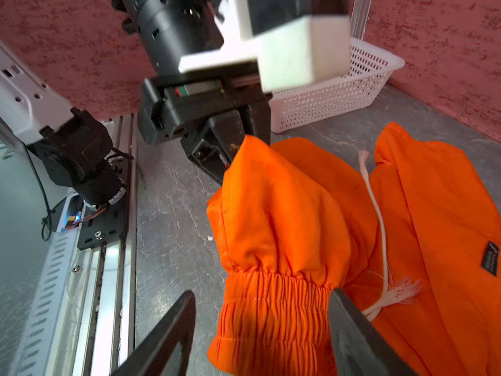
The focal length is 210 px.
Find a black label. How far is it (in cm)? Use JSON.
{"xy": [492, 250], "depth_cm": 24.3}
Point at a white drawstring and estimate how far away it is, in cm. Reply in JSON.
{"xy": [401, 292], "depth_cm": 24.8}
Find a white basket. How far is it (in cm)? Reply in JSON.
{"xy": [301, 106], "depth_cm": 44.8}
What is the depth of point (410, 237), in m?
0.298
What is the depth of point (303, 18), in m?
0.068
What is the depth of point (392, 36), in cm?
60.9
